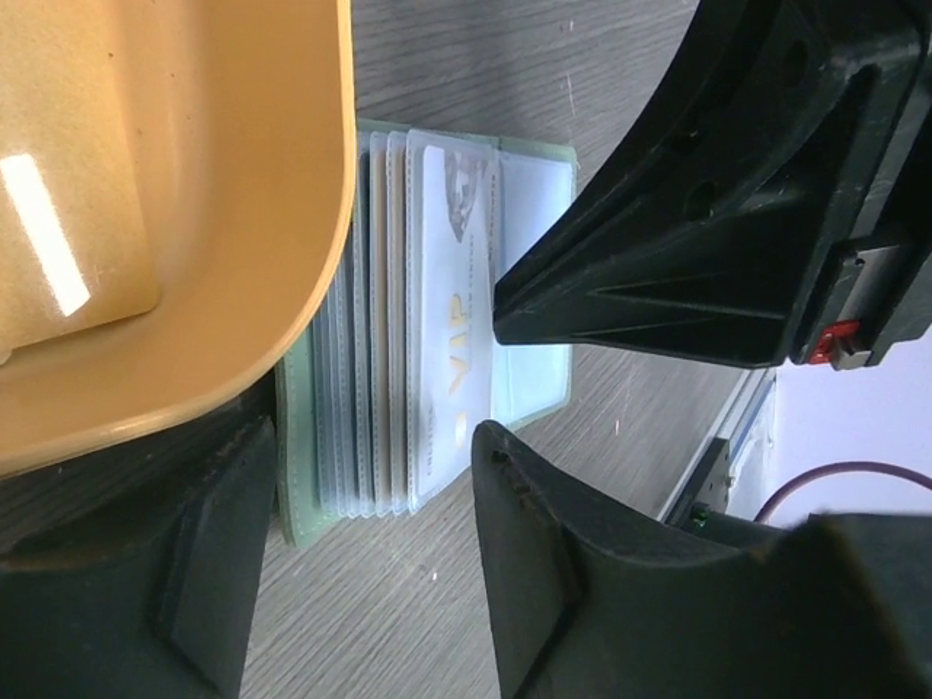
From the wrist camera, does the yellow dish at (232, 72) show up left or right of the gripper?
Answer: left
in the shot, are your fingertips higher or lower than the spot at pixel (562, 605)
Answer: higher
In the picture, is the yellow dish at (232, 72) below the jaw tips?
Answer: no
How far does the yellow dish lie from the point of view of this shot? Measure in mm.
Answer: 111
